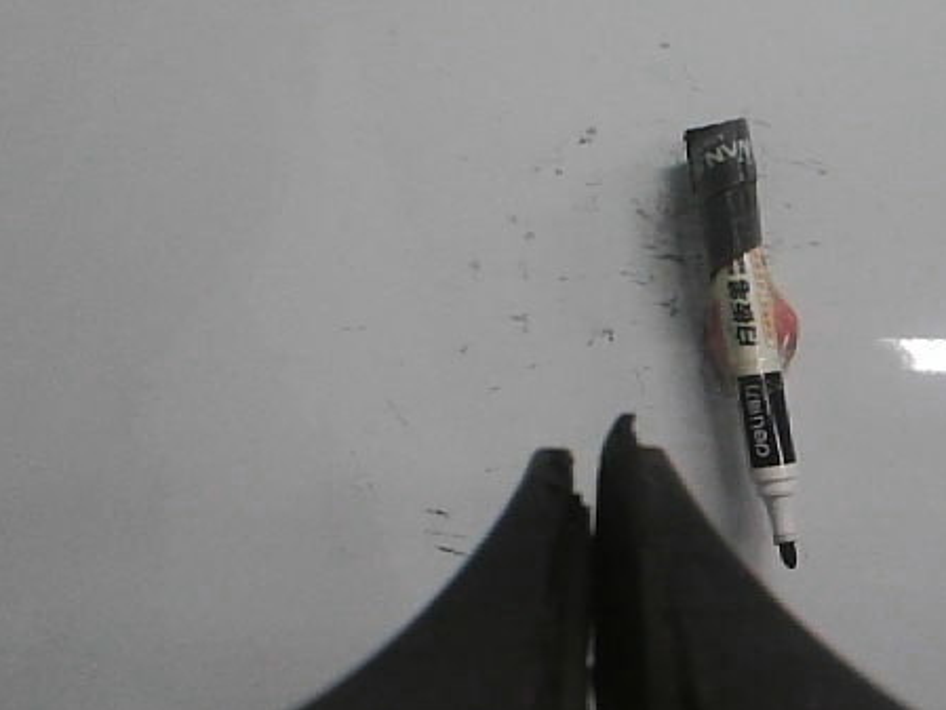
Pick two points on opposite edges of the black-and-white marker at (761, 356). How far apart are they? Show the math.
True size: about 11.3 cm
Opposite edges: (704, 128), (794, 483)
Size in pixels = sqrt((794 - 704)^2 + (483 - 128)^2) = 366 px
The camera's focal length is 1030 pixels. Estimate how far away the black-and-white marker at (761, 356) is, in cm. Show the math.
Distance from the camera = focal length * true size / size in pixels = 1030 * 11.3 / 366 = 31.8 cm
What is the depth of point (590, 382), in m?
0.357
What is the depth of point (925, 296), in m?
0.352
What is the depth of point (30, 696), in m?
0.357
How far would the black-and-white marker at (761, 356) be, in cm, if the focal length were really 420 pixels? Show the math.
Distance from the camera = focal length * true size / size in pixels = 420 * 11.3 / 366 = 13.0 cm
